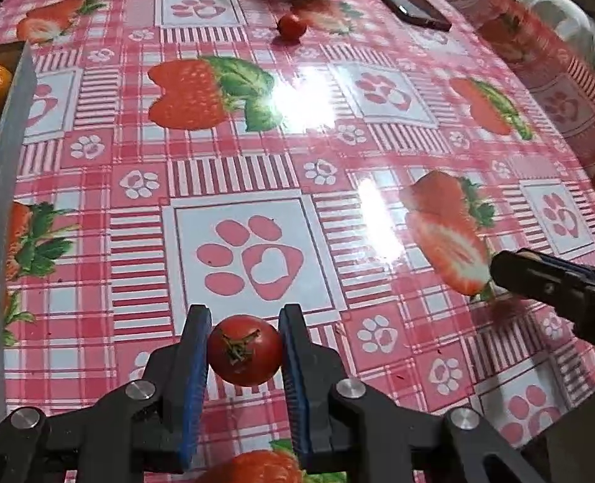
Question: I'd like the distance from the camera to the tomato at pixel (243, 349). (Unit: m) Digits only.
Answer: 0.102

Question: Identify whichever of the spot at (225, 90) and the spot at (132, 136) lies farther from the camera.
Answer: spot at (225, 90)

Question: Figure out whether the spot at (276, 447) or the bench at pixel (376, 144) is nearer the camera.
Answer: spot at (276, 447)

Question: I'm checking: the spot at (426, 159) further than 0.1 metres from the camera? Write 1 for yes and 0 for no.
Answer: 1

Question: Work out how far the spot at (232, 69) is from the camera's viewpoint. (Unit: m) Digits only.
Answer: 0.237

